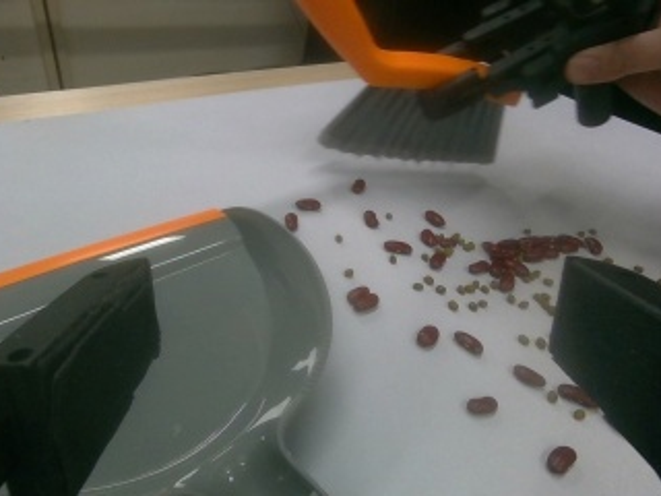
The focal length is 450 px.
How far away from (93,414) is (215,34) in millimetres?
1623

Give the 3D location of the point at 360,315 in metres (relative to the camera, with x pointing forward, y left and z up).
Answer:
(0.228, -0.015, -0.034)

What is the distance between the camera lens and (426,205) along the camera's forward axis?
1.060 ft

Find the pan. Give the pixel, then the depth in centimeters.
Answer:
[213,342], 19.6 centimeters

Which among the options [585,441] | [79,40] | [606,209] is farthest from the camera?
[79,40]

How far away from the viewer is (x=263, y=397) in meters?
0.180

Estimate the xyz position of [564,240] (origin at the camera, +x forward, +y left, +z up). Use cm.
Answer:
(31.3, -16.0, 0.5)

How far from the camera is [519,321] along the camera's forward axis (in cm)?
24.5

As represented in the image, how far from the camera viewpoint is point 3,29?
1.094m

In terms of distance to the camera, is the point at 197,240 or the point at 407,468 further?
the point at 197,240

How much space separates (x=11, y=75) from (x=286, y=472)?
4.640ft

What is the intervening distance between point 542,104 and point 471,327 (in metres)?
0.153

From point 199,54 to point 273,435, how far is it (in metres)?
1.553

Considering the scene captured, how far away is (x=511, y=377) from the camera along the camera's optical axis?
0.214 metres

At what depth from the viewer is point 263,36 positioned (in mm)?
1580

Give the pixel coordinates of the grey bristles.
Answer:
(410,127)

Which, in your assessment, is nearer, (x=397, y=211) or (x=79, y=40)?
(x=397, y=211)

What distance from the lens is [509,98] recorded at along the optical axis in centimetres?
29.1

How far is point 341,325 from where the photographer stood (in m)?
0.221
